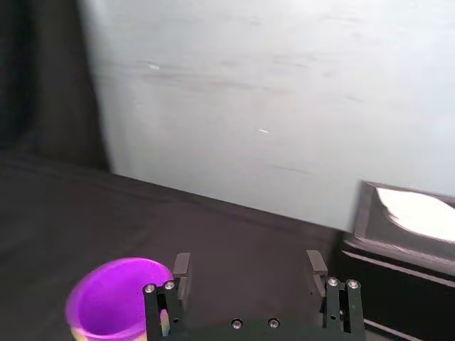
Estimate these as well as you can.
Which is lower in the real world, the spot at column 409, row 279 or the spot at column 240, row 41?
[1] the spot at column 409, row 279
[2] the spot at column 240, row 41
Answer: 1
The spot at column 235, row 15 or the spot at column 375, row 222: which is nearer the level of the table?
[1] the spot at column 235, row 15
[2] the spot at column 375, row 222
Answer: 2
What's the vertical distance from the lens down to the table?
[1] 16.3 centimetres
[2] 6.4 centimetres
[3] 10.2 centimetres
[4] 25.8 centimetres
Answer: 4
